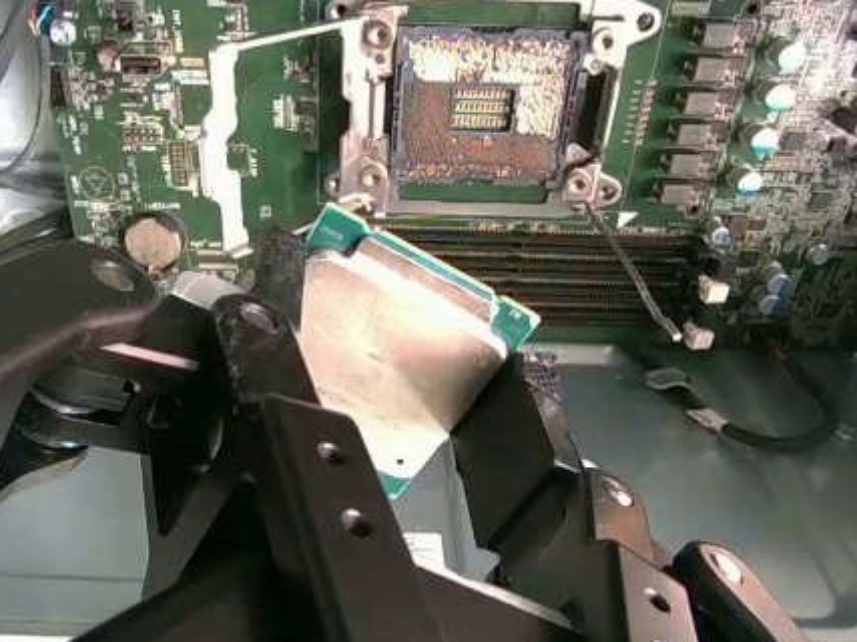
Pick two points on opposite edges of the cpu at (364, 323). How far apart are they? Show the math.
True size ≈ 4.1 cm
Endpoints: (304, 274), (467, 408)
Size in the image = √((467 − 304)² + (408 − 274)²) = 211 px
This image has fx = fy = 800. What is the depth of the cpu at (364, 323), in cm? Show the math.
Distance = focal length × true size ÷ size in the image = 800 × 4.1 ÷ 211 = 15.5 cm
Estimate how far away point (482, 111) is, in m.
0.26
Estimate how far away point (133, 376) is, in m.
0.11
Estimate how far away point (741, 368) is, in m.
0.30
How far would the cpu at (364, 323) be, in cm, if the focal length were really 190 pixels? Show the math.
Distance = focal length × true size ÷ size in the image = 190 × 4.1 ÷ 211 = 3.7 cm
